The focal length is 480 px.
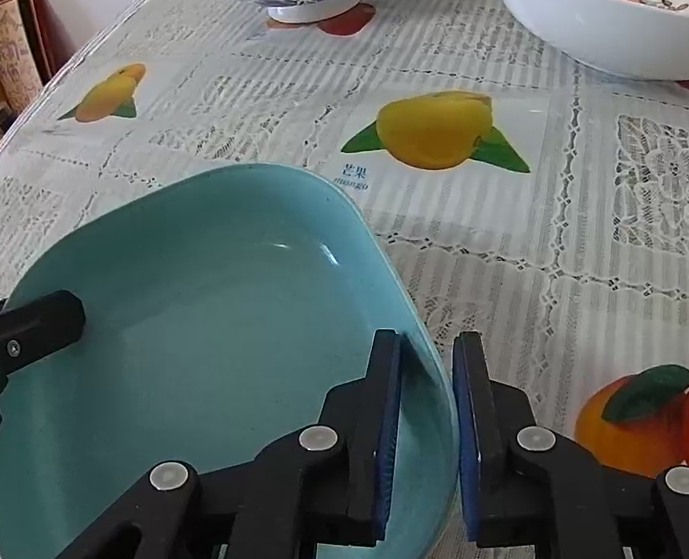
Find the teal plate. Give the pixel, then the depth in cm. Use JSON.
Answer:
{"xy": [198, 317], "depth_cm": 15.8}

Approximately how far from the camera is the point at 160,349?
15.5 centimetres

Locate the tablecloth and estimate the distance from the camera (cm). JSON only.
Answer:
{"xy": [654, 238], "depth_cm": 17.7}

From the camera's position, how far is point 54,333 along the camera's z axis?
0.460 feet

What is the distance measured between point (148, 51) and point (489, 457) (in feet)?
1.239

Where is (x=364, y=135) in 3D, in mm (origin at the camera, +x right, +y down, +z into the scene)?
(9, -70, 230)

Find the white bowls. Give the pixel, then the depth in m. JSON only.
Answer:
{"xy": [630, 3], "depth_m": 0.163}

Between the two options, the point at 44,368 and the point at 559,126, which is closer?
the point at 44,368

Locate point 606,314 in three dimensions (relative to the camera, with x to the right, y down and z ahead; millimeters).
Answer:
(99, 16, 166)

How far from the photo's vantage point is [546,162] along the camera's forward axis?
0.673 ft

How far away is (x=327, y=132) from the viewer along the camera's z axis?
0.783ft

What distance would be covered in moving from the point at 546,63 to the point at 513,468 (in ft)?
0.831

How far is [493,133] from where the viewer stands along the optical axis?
0.215 meters

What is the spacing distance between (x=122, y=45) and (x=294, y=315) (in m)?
0.338

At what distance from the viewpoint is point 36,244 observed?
9.57 inches

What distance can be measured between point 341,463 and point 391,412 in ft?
0.057

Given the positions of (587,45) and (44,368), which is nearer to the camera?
(44,368)

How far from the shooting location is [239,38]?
314mm

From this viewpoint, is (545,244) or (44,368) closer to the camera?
(44,368)

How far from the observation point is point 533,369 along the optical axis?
16.2cm
